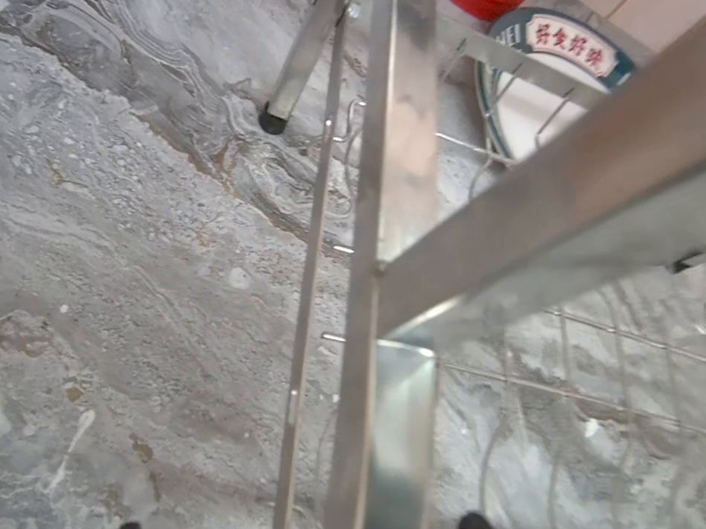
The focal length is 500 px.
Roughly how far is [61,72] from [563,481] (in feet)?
1.062

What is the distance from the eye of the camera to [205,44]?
0.905ft

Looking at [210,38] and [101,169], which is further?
[210,38]

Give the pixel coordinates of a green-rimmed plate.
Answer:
[559, 56]

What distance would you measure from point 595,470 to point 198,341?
0.743 feet

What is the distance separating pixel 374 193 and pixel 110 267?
0.158 metres

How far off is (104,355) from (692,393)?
0.359m

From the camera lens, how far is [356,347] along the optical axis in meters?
0.086

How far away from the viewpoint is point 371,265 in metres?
0.090

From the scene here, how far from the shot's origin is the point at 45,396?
18.2cm

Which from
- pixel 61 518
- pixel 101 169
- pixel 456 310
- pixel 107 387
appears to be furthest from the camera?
pixel 101 169

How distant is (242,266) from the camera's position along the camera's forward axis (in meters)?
0.238

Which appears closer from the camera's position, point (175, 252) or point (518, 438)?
point (175, 252)

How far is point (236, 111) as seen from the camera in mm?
269

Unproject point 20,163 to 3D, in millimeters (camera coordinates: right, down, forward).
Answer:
(-149, -42, 207)

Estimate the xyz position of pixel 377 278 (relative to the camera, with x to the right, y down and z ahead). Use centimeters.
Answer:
(0.4, 0.2, 8.9)

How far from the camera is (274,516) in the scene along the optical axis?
205 mm

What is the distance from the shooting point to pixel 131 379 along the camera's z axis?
198mm
